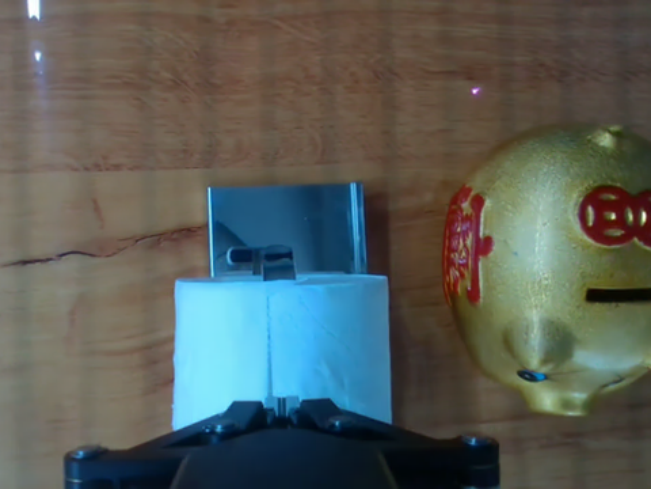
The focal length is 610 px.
When the shelf at (288, 216) and the roll at (282, 345) are compared by camera distance, the farther is the shelf.
From the viewpoint of this photo, pixel (259, 91) is 39.9 cm away.
The distance between the lens and pixel (445, 433) is 40.6 cm.
The distance from the camera to pixel (503, 370) is 33.7 cm.
Along the camera's viewing axis, pixel (102, 338) is 38.5 cm out.
